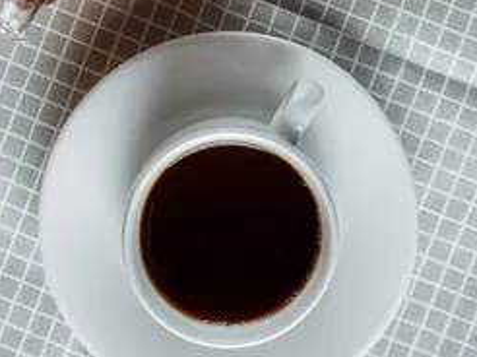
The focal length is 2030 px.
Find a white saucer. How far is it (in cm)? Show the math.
Location: (127, 148)
Opposite edges: (53, 152), (406, 288)
Size in pixels = √((406 - 53)² + (288 - 152)²) = 378 px
True size ≈ 15.4 cm
Distance from the camera = focal length · true size / size in pixels = 2030 · 15.4 / 378 = 82.7 cm
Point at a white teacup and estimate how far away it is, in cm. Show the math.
Location: (256, 140)
Opposite edges: (194, 342), (299, 80)
Size in pixels = √((299 - 194)² + (342 - 80)²) = 282 px
True size ≈ 11.0 cm
Distance from the camera = focal length · true size / size in pixels = 2030 · 11.0 / 282 = 79.2 cm
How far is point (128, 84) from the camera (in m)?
0.824
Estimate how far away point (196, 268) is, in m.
0.814
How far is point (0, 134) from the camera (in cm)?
87.5
